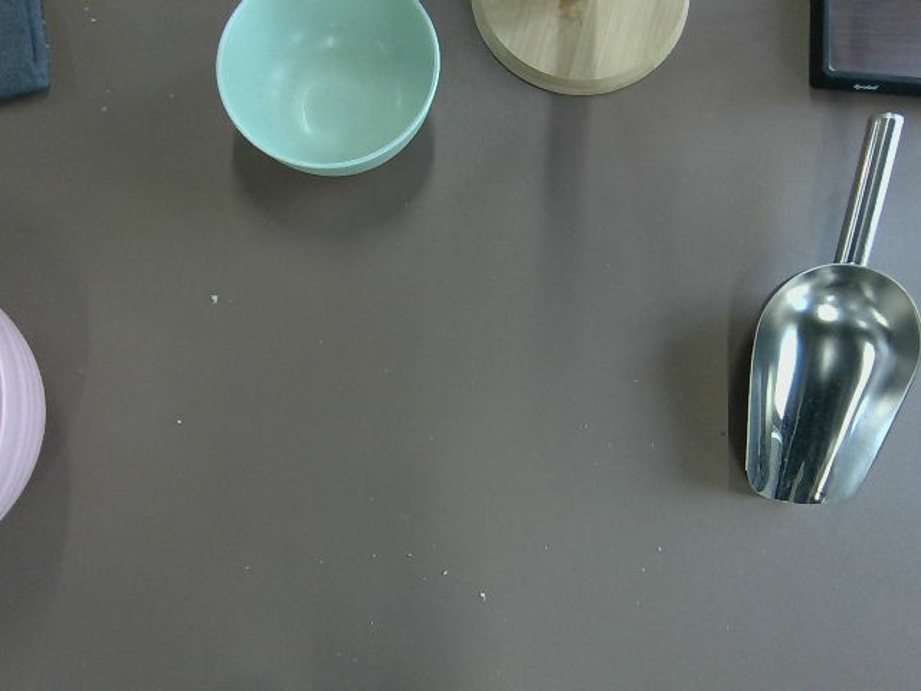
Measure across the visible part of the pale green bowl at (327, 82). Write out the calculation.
Physical span ≈ 12.9 cm
Edge pixels: (219, 87), (435, 87)
Span in the image = 435 - 219 = 216 px
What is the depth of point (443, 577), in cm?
41.3
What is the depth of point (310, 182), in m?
0.449
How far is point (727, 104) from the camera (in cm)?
45.7
